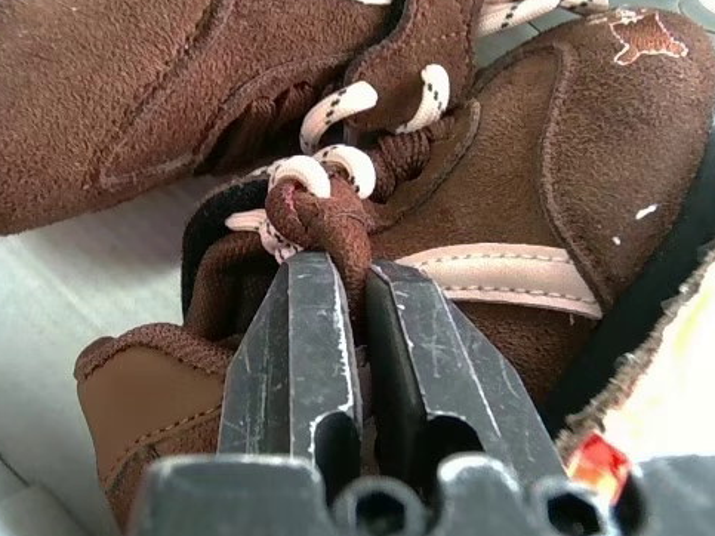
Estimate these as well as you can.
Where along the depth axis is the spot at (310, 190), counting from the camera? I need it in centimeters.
10.8 cm
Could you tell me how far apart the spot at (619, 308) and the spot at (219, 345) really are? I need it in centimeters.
7.1 cm
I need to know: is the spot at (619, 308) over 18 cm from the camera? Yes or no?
No
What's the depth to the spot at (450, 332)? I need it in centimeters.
7.7 cm
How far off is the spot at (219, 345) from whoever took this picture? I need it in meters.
0.109 m
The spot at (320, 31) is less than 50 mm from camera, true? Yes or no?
No
